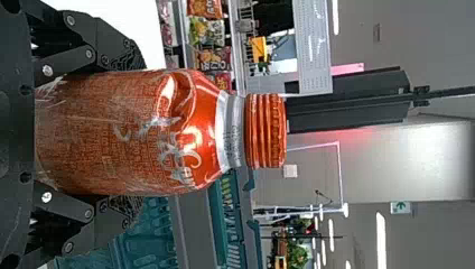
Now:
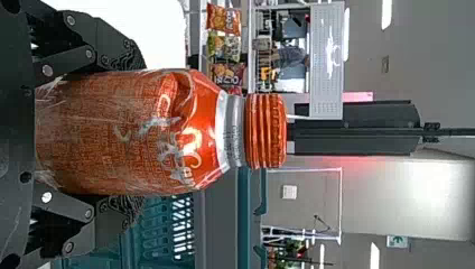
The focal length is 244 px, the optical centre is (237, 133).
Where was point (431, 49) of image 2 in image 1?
[421, 12]
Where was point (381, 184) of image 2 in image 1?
[379, 153]
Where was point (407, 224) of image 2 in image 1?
[406, 189]
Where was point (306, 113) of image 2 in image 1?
[296, 91]
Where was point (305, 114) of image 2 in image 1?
[295, 92]
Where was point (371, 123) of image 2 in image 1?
[361, 94]
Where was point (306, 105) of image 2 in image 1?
[296, 83]
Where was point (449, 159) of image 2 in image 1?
[444, 122]
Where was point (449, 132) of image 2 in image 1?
[439, 94]
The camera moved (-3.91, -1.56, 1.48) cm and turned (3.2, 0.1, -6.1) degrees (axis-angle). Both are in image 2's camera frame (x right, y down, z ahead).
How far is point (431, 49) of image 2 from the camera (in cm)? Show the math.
In image 1: (421, 12)
Lens distortion: small
With the camera's turn undone = (421, 12) rotated by (-3.2, -0.1, 6.1) degrees = (427, 48)
Shift in x = 427 - 431 = -4 px, too small to triangulate
Depth ~ 275.1 cm
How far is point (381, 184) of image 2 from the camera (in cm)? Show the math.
In image 1: (379, 153)
Lens distortion: small
With the camera's turn undone = (379, 153) rotated by (-3.2, -0.1, 6.1) degrees = (376, 182)
Shift in x = 376 - 381 = -5 px, too small to triangulate
Depth ~ 210.6 cm
